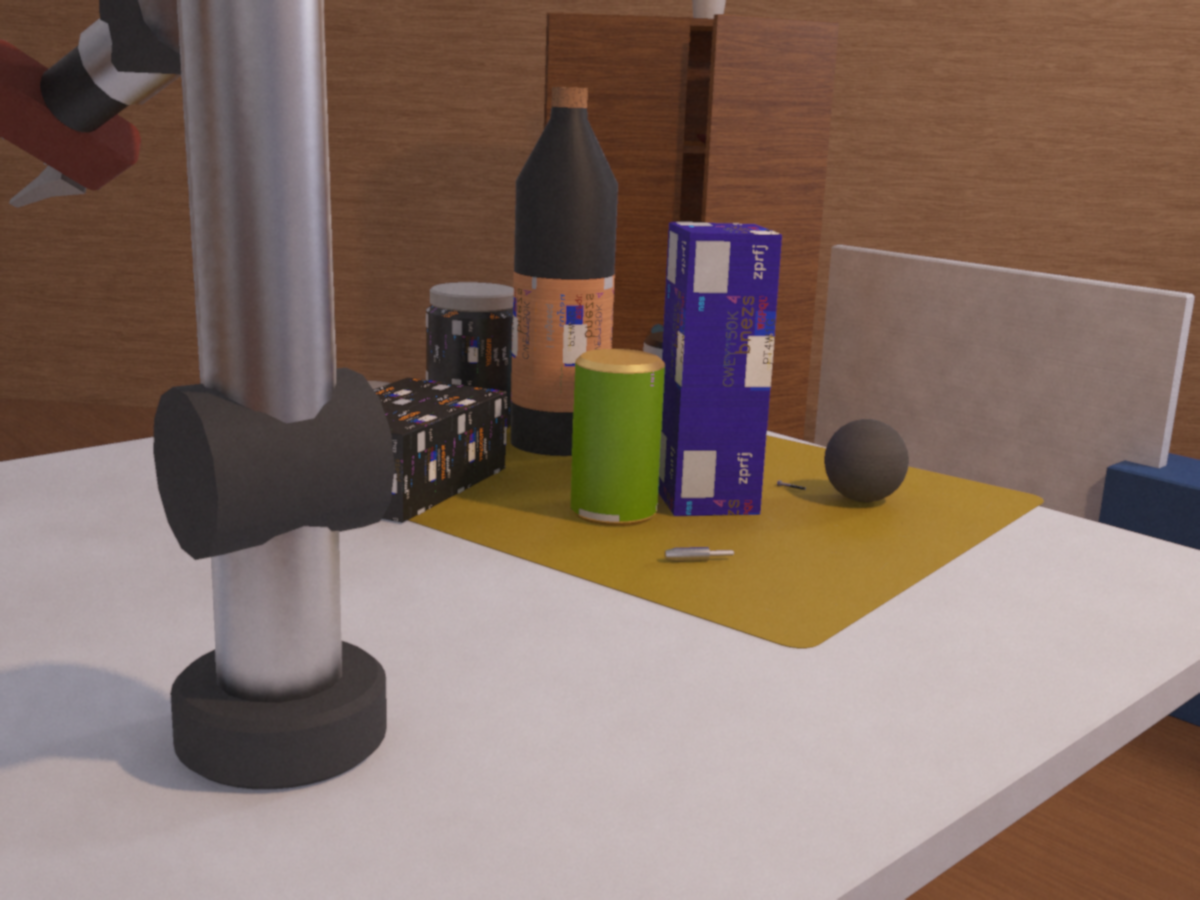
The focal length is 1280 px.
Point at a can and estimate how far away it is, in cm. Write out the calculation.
Position in the image: (616, 436)
Edges: (613, 525), (620, 349)
Size in the image = √((620 − 613)² + (525 − 349)²) = 176 px
Real size ≈ 13.0 cm
Depth = focal length × real size / size in the image = 1280 × 13.0 / 176 = 94.5 cm
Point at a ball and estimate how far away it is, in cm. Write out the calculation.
Position in the image: (866, 460)
Edges: (824, 460), (908, 460)
Size in the image = 908 − 824 = 84 px
Real size ≈ 6.5 cm
Depth = focal length × real size / size in the image = 1280 × 6.5 / 84 = 99.0 cm
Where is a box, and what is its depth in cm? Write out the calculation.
Position in the image: (717, 366)
Edges: (710, 515), (725, 223)
Size in the image = √((725 − 710)² + (515 − 223)²) = 292 px
Real size ≈ 22.0 cm
Depth = focal length × real size / size in the image = 1280 × 22.0 / 292 = 96.4 cm
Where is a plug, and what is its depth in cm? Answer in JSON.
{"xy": [693, 554], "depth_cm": 87.8}
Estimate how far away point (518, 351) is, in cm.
111.4
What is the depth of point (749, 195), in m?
2.41
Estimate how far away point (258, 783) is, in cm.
57.9
